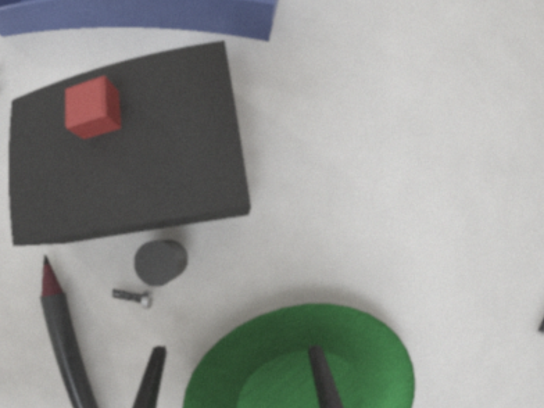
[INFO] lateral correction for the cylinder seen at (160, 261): left
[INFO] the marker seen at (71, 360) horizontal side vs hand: left
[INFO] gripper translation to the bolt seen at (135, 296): 6cm left, then 1cm up, then 3cm forward
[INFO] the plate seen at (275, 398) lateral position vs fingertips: 2cm right
